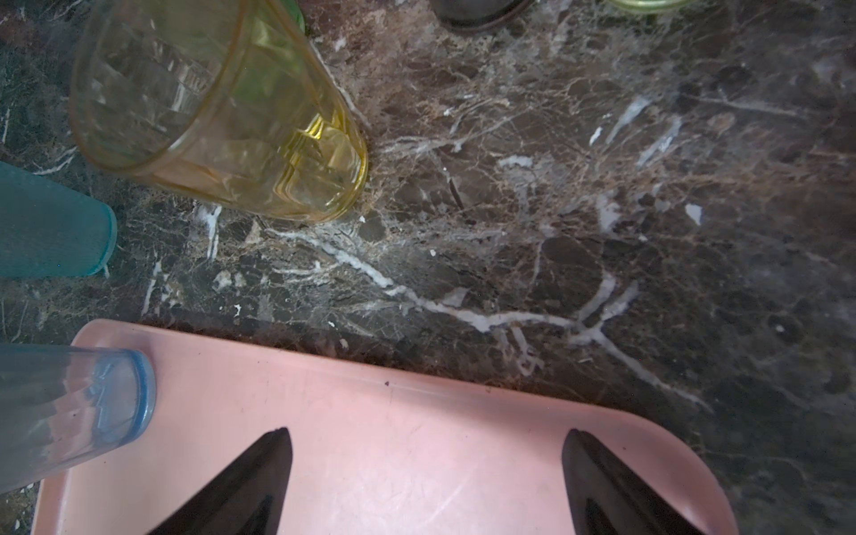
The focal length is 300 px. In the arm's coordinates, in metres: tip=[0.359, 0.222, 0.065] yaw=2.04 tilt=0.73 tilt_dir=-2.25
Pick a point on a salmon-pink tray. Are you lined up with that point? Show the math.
Salmon-pink tray: at (420, 454)
Going straight down, the gripper lands at: (456, 413)
Gap right in the picture ~ -0.018 m
Gap up in the picture ~ -0.018 m
Picture right, in the arm's axes = (cos(yaw), sin(yaw)) = (cos(2.04), sin(2.04)) = (-0.452, 0.892)
Picture up, in the arm's axes = (-sin(yaw), cos(yaw)) = (-0.892, -0.452)
Move = gap right * picture right + gap up * picture up = -0.018 * (-0.452, 0.892) + (-0.018) * (-0.892, -0.452) = (0.024, -0.008) m
Goal = tip + move = (0.359, 0.222) + (0.024, -0.008) = (0.383, 0.214) m
Distance to move = sqrt(0.024**2 + (-0.008)**2) = 0.025 m
Lined up (within 0.02 m)? 0.025 >= 0.02, so no
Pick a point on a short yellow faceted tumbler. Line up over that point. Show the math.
Short yellow faceted tumbler: at (209, 110)
Going straight down, the gripper lands at: (456, 413)
Gap right in the picture ~ -0.046 m
Gap up in the picture ~ 0.091 m
Picture right, in the arm's axes = (cos(yaw), sin(yaw)) = (cos(2.04), sin(2.04)) = (-0.452, 0.892)
Picture up, in the arm's axes = (-sin(yaw), cos(yaw)) = (-0.892, -0.452)
Move = gap right * picture right + gap up * picture up = -0.046 * (-0.452, 0.892) + 0.091 * (-0.892, -0.452) = (-0.060, -0.082) m
Goal = tip + move = (0.359, 0.222) + (-0.060, -0.082) = (0.299, 0.140) m
Distance to move = sqrt((-0.060)**2 + (-0.082)**2) = 0.102 m
Lined up before moving (within 0.02 m)? 0.102 >= 0.02, so no
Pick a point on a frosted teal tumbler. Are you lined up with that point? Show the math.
Frosted teal tumbler: at (72, 249)
Going straight down, the gripper lands at: (456, 413)
Gap right in the picture ~ -0.276 m
Gap up in the picture ~ 0.094 m
Picture right, in the arm's axes = (cos(yaw), sin(yaw)) = (cos(2.04), sin(2.04)) = (-0.452, 0.892)
Picture up, in the arm's axes = (-sin(yaw), cos(yaw)) = (-0.892, -0.452)
Move = gap right * picture right + gap up * picture up = -0.276 * (-0.452, 0.892) + 0.094 * (-0.892, -0.452) = (0.041, -0.289) m
Goal = tip + move = (0.359, 0.222) + (0.041, -0.289) = (0.400, -0.067) m
Distance to move = sqrt(0.041**2 + (-0.289)**2) = 0.292 m
Lined up (within 0.02 m)? 0.292 >= 0.02, so no
